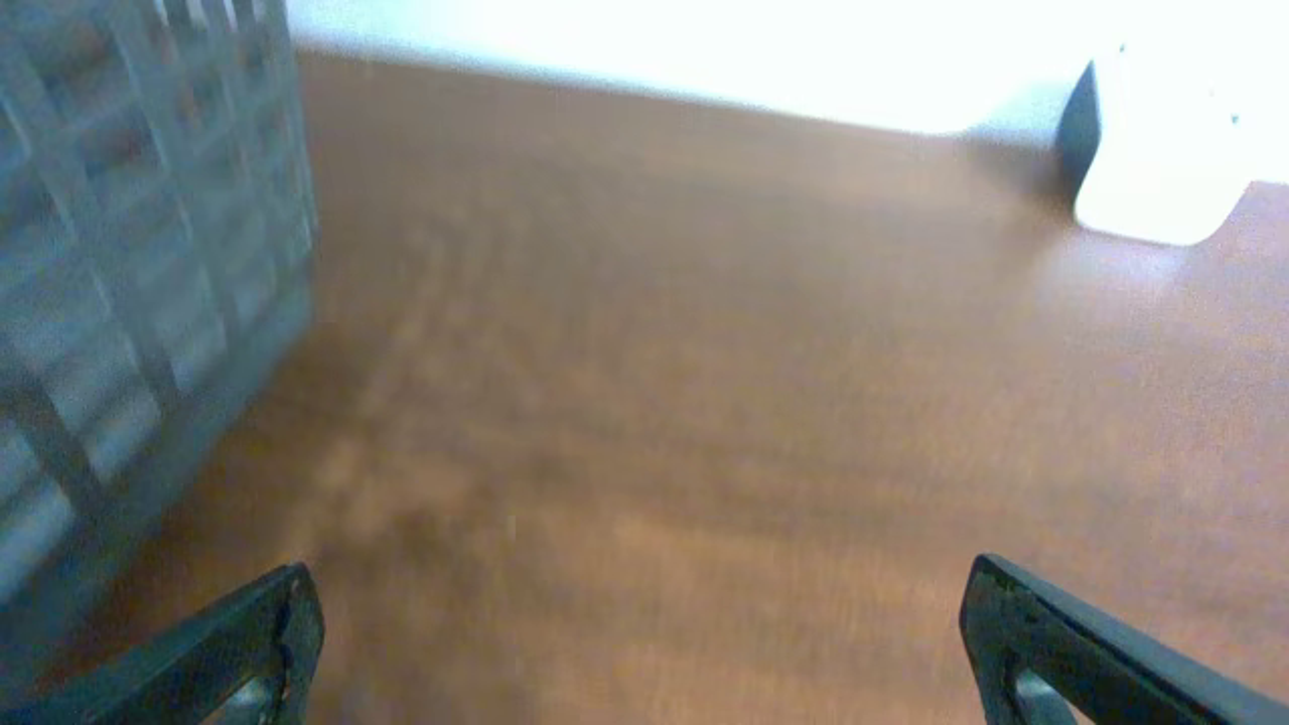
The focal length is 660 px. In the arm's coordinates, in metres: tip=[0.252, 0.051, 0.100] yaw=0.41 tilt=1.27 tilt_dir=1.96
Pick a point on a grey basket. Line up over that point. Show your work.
Grey basket: at (158, 192)
Going straight down, the gripper lands: below the picture
Offset right in the picture ~ -0.139 m
Offset up in the picture ~ 0.119 m
Picture right, in the arm's axes = (cos(yaw), sin(yaw)) = (cos(0.41), sin(0.41)) = (0.917, 0.399)
Picture up, in the arm's axes = (-sin(yaw), cos(yaw)) = (-0.399, 0.917)
Move = offset right * picture right + offset up * picture up = -0.139 * (0.917, 0.399) + 0.119 * (-0.399, 0.917) = (-0.175, 0.054) m
Goal = tip + move = (0.252, 0.051) + (-0.175, 0.054) = (0.077, 0.105) m
Length of the move = sqrt((-0.175)**2 + 0.054**2) = 0.183 m
Lined up to begin with (within 0.02 m)? 0.183 >= 0.02, so no
